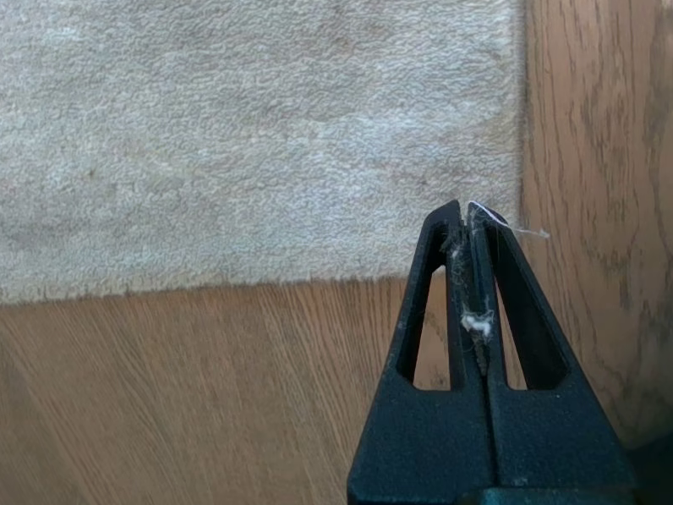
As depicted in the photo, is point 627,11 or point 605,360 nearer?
point 627,11

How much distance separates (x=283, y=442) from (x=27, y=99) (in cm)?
38.6

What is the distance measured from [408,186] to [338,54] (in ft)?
0.36

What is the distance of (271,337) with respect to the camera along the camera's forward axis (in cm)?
52.5

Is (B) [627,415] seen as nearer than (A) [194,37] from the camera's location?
No

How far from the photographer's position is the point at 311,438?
0.57 metres

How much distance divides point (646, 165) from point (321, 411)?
378 millimetres

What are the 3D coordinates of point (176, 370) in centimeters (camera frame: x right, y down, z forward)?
(-15.5, 11.6, 56.2)

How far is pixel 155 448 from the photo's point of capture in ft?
2.02

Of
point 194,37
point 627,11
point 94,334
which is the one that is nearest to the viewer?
point 627,11

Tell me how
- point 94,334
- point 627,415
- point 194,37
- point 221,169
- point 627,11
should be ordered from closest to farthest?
point 627,11 < point 194,37 < point 221,169 < point 627,415 < point 94,334

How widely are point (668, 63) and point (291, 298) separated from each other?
1.187ft

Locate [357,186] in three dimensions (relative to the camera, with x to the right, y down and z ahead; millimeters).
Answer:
(17, -51, 428)

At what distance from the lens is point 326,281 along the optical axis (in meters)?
0.46

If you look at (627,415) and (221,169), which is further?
(627,415)

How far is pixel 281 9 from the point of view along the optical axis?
0.39m

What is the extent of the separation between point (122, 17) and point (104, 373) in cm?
34.5

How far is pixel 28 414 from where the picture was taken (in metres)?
0.63

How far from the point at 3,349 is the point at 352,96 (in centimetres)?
44.8

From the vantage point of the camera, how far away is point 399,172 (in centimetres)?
41.7

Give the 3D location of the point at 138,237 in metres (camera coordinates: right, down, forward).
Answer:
(-0.167, -0.013, 0.493)

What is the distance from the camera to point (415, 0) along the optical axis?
0.37 m

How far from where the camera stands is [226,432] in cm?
58.6
